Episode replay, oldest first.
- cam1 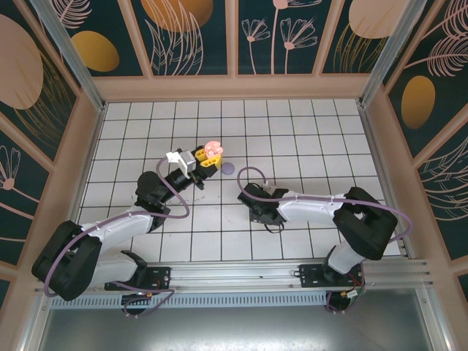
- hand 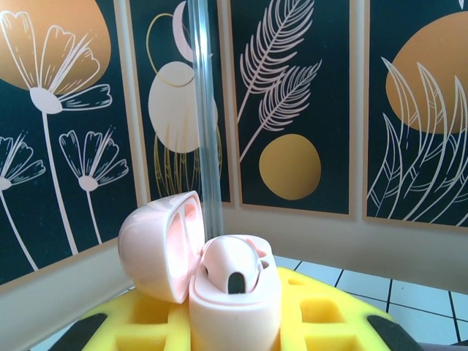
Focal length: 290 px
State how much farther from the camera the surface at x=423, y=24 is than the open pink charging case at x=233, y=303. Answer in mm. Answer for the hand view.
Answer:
518
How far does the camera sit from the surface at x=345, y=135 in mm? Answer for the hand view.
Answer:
692
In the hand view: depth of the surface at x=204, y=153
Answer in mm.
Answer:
894
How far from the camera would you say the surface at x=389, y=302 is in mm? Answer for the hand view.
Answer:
541
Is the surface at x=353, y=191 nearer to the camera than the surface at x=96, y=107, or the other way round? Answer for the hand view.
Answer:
surface at x=96, y=107
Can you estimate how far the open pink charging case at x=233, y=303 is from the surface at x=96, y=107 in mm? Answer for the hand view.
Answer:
634
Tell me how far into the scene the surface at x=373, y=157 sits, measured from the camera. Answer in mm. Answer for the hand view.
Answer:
668
